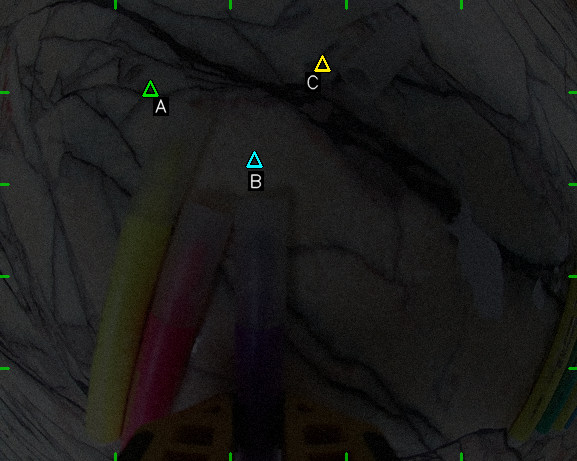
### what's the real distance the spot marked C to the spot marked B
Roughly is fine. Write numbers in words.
Four centimetres

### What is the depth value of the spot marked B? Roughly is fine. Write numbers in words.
Nine centimetres

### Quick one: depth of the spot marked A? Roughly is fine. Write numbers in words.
Ten centimetres

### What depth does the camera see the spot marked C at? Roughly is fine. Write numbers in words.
Nine centimetres

